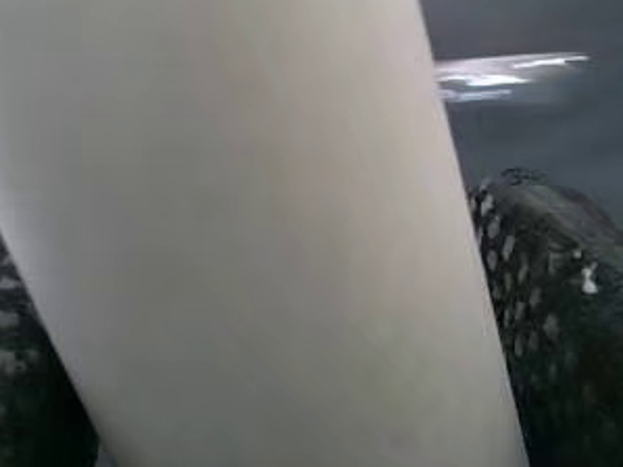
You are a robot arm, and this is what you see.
Need depth of the spot at pixel [298, 388] from the camera. Measure in cm. Answer in a sentence.
The z-distance from the camera to the spot at pixel [298, 388] is 6.1 centimeters.
What is the distance between the camera and the spot at pixel [98, 336] in cm? Answer in a sentence.
The z-distance from the camera to the spot at pixel [98, 336] is 6.1 centimeters.
Please tell me the depth of the spot at pixel [105, 121] as seen from the camera. Measure in cm. Answer in a sentence.
From where the picture was taken, the spot at pixel [105, 121] is about 5.2 centimeters away.
